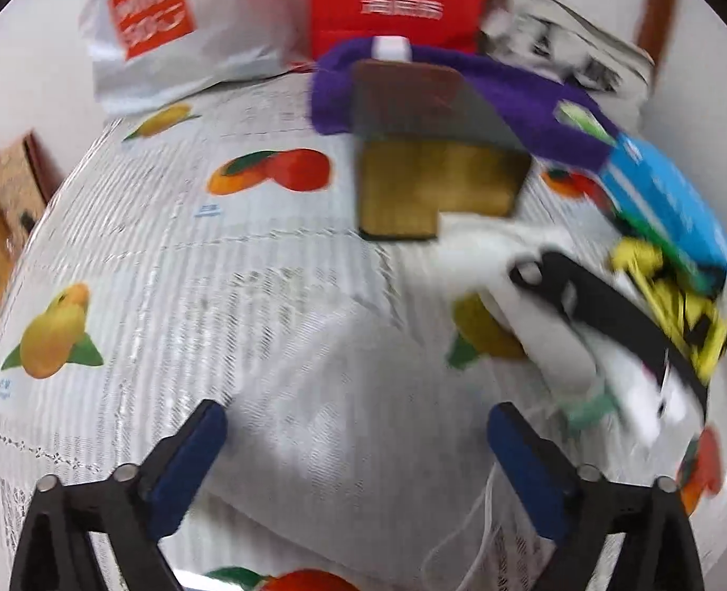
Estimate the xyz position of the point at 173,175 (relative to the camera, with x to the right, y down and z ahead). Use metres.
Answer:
(-0.138, -0.090, 0.197)

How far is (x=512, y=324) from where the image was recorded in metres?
0.121

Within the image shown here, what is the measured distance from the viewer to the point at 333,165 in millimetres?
204

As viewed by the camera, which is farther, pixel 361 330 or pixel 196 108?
pixel 196 108

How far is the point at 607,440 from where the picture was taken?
0.108 metres

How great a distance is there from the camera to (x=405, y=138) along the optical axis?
117 millimetres

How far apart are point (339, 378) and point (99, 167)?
29.9cm

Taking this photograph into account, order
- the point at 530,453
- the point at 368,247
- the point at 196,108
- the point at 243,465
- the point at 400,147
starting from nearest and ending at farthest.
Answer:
the point at 530,453 → the point at 243,465 → the point at 400,147 → the point at 368,247 → the point at 196,108

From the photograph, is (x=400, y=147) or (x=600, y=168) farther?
(x=600, y=168)

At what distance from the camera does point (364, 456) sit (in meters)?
0.106

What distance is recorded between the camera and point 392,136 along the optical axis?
11.7 centimetres

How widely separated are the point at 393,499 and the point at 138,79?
16.91 inches

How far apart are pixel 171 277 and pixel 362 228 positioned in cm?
10.2

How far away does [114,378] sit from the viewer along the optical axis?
0.369 ft

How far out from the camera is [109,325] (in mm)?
128

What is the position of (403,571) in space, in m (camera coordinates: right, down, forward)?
(0.014, 0.095, 0.082)

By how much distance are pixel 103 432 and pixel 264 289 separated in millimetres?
103

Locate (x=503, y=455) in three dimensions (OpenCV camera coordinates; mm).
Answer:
(47, 52, 90)

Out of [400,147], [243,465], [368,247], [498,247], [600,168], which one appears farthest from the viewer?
[600,168]

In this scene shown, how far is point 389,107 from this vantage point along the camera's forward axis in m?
0.131

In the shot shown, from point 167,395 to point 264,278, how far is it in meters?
0.070
